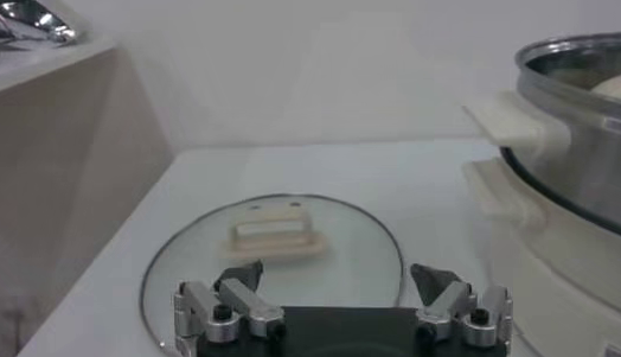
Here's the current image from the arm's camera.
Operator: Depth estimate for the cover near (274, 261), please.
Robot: ~440 mm.
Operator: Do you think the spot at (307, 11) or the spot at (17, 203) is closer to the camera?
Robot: The spot at (307, 11).
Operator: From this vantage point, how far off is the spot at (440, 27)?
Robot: ~606 mm.
